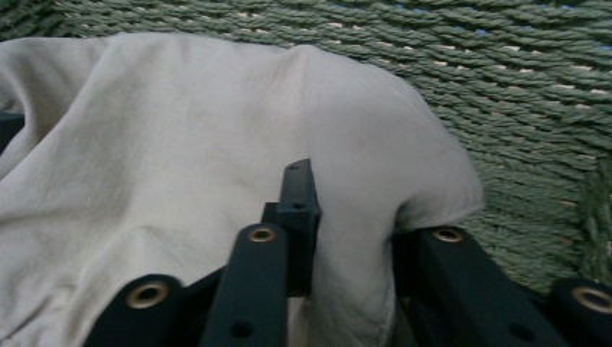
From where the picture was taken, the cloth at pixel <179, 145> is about 146 mm away.
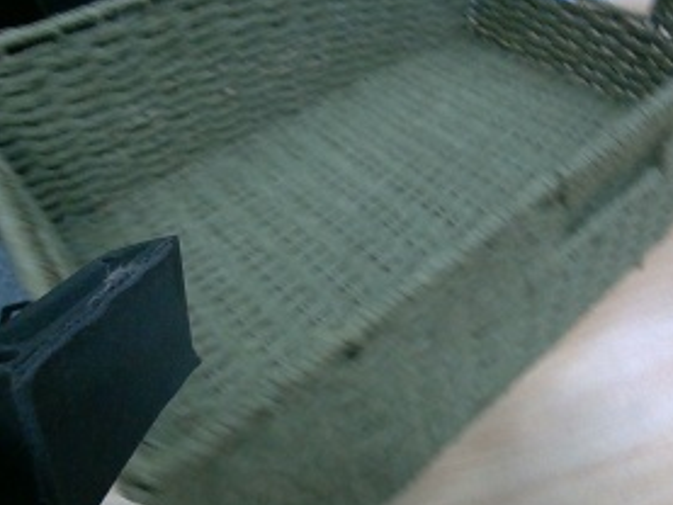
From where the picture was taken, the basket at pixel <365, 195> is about 343 mm away.
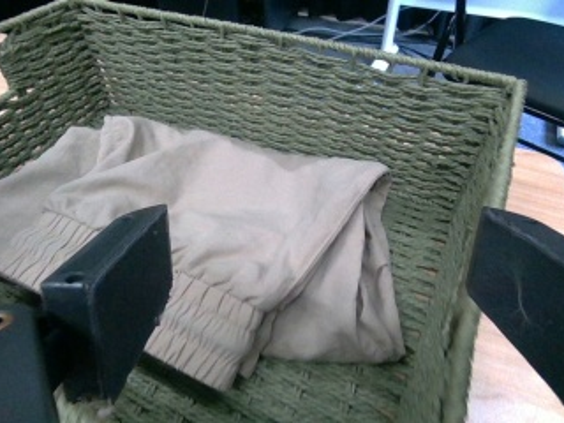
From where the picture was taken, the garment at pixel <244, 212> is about 291 mm away.
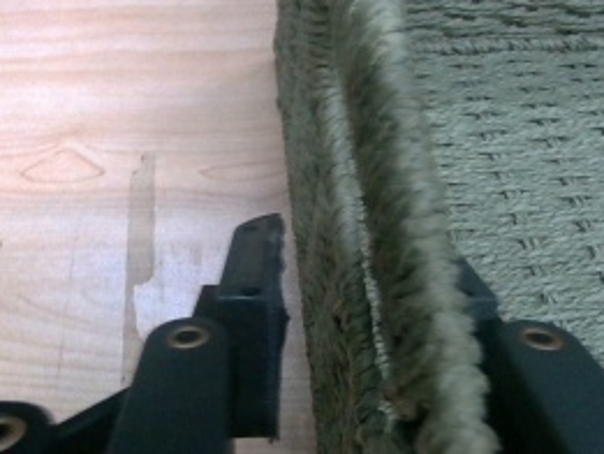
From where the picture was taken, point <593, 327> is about 176 mm away.
